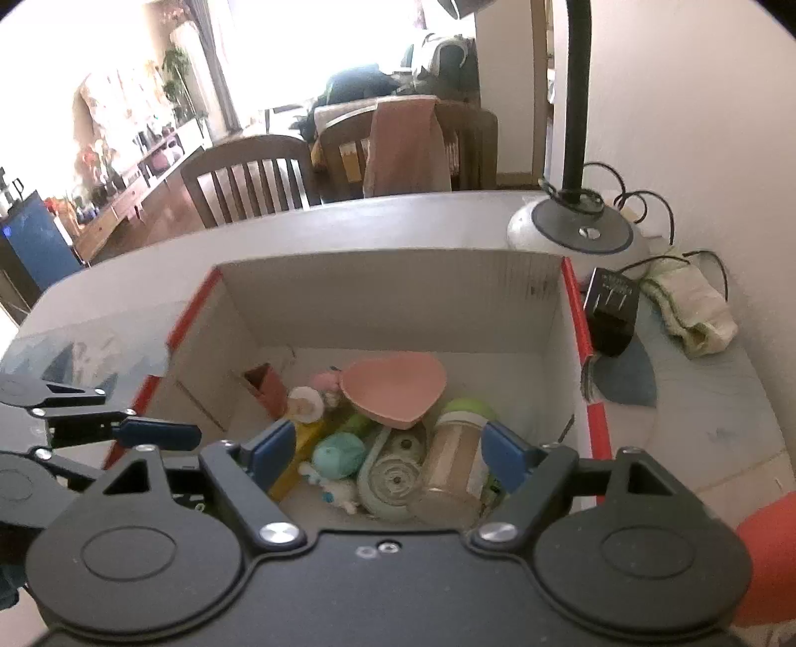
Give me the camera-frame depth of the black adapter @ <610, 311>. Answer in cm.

It's about 27cm away.

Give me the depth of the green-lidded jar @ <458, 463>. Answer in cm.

It's about 21cm away.

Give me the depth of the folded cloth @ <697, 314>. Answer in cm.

It's about 29cm away.

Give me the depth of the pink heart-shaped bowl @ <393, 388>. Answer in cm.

It's about 26cm away.

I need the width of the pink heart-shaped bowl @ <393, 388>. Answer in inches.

Somewhere near 3in.

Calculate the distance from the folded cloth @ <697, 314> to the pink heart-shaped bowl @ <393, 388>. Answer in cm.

Somewhere around 32cm.

